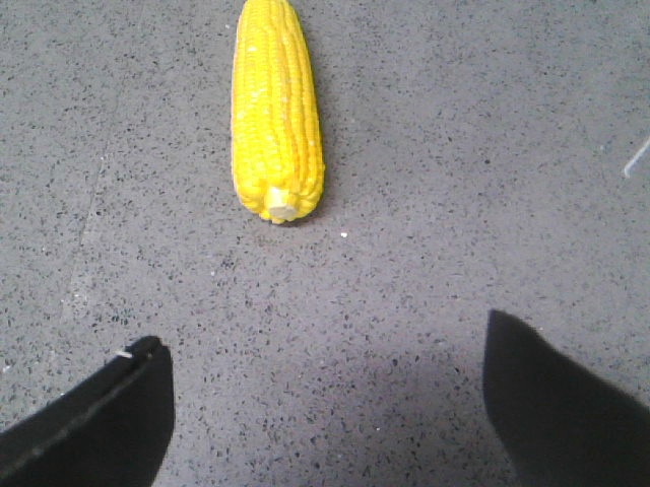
To be level with the corn seen at <275, 113>, the gripper must still advance 6.9 in.
Laterally, the corn seen at <275, 113> lies away from the gripper tips by 1.1 in left.
In the wrist camera frame, the gripper points at the corn seen at <275, 113> by going up.
